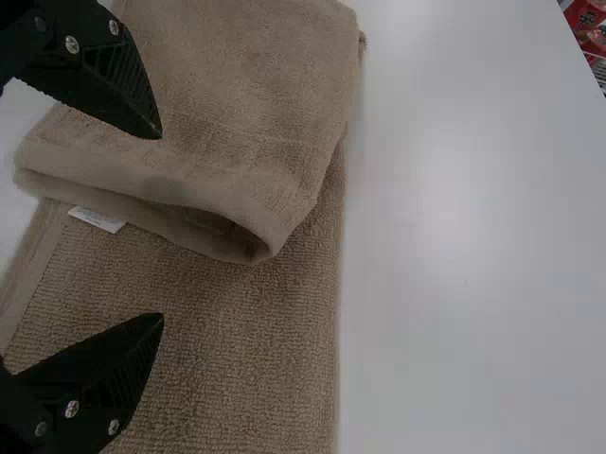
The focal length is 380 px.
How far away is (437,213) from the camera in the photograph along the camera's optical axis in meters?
0.279

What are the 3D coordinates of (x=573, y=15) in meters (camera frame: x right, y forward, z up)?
(0.829, 1.155, 0.655)

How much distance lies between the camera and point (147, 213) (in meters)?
0.214

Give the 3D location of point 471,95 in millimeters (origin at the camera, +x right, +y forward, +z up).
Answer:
(157, 355, 125)

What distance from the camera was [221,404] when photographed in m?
0.181

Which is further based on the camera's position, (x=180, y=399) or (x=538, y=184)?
(x=538, y=184)

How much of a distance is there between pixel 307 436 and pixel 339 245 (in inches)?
4.36

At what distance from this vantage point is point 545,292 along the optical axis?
27.2 cm

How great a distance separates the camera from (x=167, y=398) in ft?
0.581

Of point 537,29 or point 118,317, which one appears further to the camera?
point 537,29

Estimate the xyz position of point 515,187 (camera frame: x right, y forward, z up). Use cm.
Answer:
(17.6, 31.3, 3.1)

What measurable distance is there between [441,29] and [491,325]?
312 millimetres

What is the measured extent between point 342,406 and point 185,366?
8.6cm

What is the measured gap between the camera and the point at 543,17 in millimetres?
467

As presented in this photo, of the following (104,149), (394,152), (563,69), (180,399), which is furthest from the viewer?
(563,69)

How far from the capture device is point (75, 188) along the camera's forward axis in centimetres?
21.2

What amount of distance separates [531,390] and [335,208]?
0.170 m

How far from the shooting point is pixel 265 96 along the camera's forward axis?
0.258 m

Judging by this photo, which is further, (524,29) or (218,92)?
(524,29)

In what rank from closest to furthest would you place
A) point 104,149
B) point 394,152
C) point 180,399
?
point 180,399, point 104,149, point 394,152

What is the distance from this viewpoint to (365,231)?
0.837 feet

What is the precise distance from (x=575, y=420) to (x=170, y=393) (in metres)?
0.244

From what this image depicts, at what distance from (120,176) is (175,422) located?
134 millimetres
